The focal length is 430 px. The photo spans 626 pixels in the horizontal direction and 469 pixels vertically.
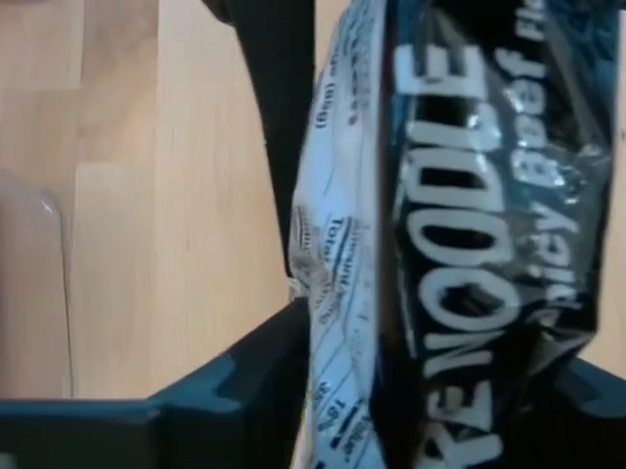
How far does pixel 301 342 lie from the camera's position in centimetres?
8.6

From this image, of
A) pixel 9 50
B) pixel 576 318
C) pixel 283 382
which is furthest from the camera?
pixel 9 50

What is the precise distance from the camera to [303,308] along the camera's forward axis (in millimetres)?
97

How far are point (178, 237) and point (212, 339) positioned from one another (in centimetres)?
6.4

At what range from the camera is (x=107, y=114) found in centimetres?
27.2

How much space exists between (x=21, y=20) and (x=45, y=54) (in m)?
0.029

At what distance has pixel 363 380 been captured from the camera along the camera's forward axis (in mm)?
62

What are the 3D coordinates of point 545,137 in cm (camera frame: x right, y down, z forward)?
(2.9, -1.2, 5.1)

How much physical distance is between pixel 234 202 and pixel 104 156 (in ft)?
0.279

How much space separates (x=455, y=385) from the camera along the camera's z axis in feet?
0.184

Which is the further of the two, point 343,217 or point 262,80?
point 262,80

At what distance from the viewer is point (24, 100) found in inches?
10.82

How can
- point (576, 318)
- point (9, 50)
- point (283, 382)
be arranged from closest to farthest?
point (576, 318), point (283, 382), point (9, 50)

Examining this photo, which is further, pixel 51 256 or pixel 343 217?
pixel 51 256

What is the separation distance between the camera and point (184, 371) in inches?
9.72

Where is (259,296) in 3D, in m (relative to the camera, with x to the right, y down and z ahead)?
(-0.031, 0.036, 0.253)

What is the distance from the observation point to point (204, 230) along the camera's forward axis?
0.851ft

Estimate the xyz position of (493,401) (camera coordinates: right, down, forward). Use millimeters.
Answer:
(25, 23, 58)

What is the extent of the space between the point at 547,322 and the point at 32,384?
28.0cm

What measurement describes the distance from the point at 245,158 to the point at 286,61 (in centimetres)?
17.6

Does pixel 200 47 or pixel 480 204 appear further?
pixel 200 47

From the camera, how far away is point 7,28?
0.927 feet

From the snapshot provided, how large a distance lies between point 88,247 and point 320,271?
232 mm
